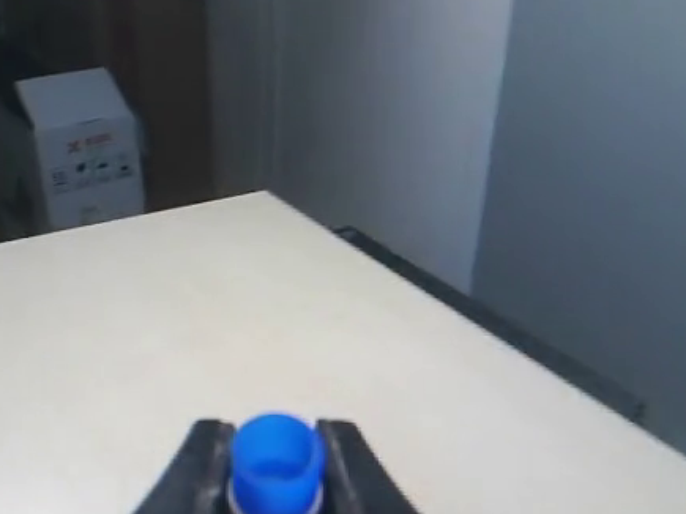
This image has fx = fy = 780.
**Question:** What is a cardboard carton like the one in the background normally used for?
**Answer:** Packing and storing things

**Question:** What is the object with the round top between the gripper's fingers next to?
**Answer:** It is next to the dark gripper fingers, one on each side.

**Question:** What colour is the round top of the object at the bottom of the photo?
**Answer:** The round top is blue.

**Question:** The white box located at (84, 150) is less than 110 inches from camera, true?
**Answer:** yes

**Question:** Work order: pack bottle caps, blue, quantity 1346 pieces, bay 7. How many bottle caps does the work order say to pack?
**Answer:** The work order says to pack 1346 pieces.

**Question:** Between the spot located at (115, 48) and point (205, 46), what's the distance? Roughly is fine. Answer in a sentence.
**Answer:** As the crow flies, the spot located at (115, 48) to point (205, 46) is 9 inches.

